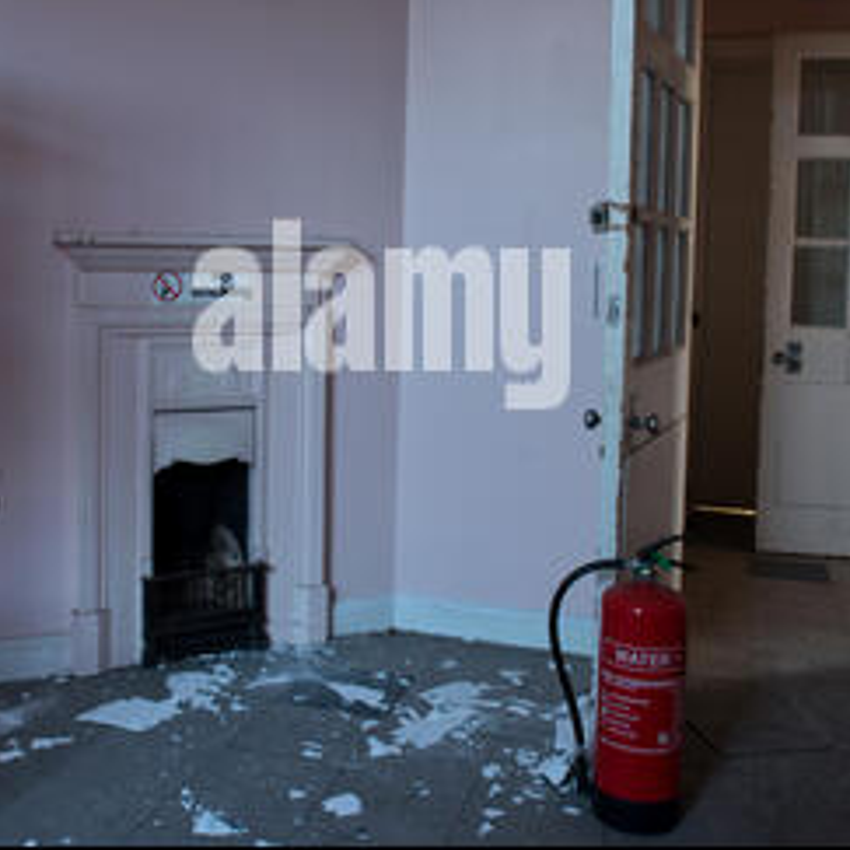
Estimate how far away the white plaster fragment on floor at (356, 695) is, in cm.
338.0
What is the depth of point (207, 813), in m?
2.58
